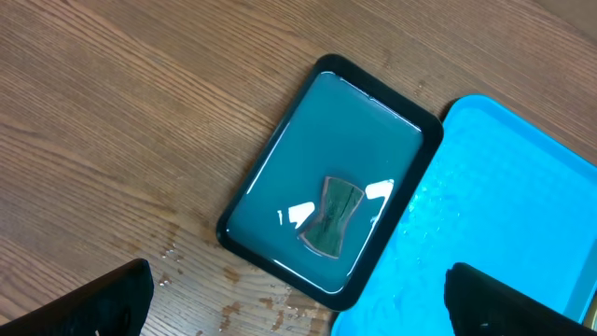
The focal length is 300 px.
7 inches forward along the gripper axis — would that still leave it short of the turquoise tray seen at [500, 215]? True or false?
true
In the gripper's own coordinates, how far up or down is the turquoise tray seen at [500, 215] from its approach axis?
6.8 inches down
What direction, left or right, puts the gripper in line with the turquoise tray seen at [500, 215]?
right
